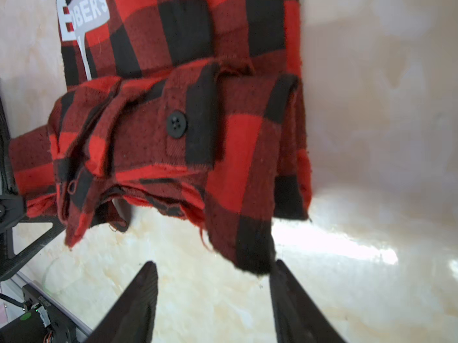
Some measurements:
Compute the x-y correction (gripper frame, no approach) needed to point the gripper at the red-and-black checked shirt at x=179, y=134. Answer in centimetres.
Left by 1.4 centimetres and up by 4.6 centimetres.
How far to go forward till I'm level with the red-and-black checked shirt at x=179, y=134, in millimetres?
Approximately 35 millimetres.
